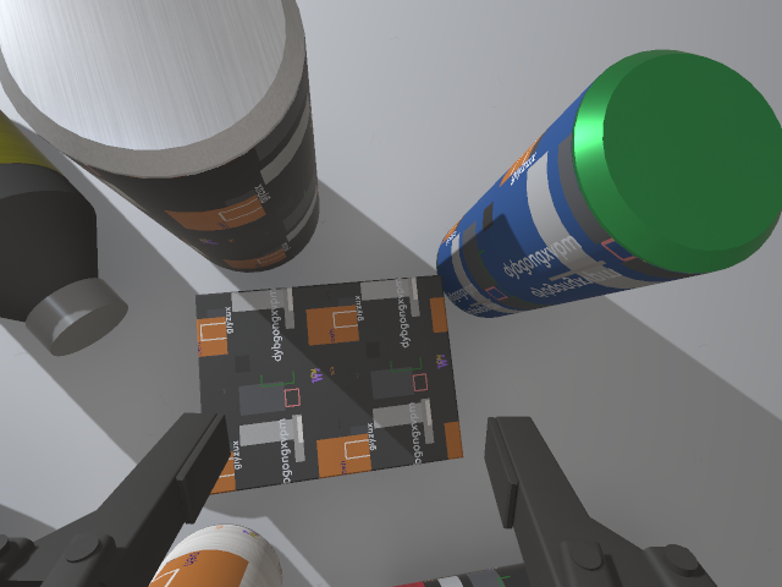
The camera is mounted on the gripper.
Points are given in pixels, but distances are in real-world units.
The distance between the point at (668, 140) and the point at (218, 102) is 9.7 cm.
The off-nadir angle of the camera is 11 deg.
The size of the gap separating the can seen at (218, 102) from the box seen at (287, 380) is 1.3 cm.
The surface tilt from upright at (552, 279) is 0 deg.
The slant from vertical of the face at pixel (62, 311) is 82 deg.
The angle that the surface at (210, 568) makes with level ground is 90 deg.
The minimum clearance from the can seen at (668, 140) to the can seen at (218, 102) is 6.2 cm.
